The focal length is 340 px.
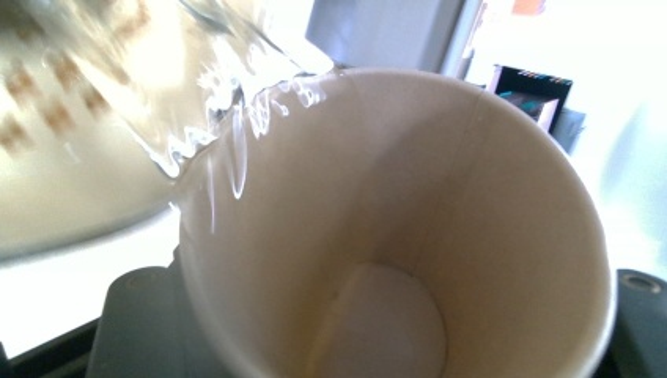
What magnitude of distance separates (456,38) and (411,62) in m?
0.223

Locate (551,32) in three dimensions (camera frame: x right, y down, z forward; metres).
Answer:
(0.760, -0.544, 1.181)

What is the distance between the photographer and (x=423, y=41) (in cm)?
155.3

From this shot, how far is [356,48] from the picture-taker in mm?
1611

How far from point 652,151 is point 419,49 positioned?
96.9 cm

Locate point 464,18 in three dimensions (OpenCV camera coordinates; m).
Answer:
(0.586, -0.758, 1.512)

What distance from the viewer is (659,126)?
891mm

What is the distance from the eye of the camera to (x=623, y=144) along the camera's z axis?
3.054ft

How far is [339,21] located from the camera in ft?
5.272

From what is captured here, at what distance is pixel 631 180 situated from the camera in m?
0.892

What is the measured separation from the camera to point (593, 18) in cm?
108.9

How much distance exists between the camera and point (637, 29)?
3.260 feet
